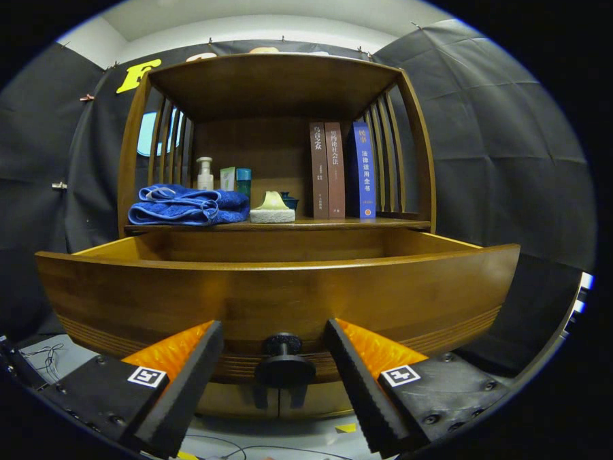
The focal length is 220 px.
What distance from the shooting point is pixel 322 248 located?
0.411 meters

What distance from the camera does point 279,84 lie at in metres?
0.421

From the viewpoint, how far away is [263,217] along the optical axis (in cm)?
33.9

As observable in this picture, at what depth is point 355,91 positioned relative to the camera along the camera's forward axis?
45.4 cm

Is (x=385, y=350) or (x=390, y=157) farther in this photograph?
(x=390, y=157)

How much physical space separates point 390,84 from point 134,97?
0.552 m

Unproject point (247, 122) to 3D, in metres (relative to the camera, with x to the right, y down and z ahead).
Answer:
(-0.175, -0.398, 0.616)

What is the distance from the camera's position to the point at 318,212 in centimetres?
51.5

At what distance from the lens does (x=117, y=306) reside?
0.124m

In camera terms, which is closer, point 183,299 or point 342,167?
point 183,299

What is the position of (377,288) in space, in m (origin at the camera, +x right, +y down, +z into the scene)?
(0.054, 0.049, 0.153)

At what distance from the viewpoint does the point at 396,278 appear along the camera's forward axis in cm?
15.5

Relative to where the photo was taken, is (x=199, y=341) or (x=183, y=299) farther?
(x=183, y=299)

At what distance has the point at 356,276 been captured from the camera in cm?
14.9

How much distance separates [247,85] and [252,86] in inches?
0.54

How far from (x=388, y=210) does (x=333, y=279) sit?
0.444m

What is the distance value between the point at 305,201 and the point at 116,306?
0.593 metres

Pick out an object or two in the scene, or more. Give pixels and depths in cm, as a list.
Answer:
- countertop [313, 222]: 34.3 cm
- wooden shelf roof [272, 83]: 41.2 cm
- folded blue towel [190, 205]: 30.0 cm
- white pump bottle [204, 173]: 51.5 cm
- wooden drawer [272, 293]: 14.2 cm
- pale sponge-like block [272, 209]: 34.5 cm
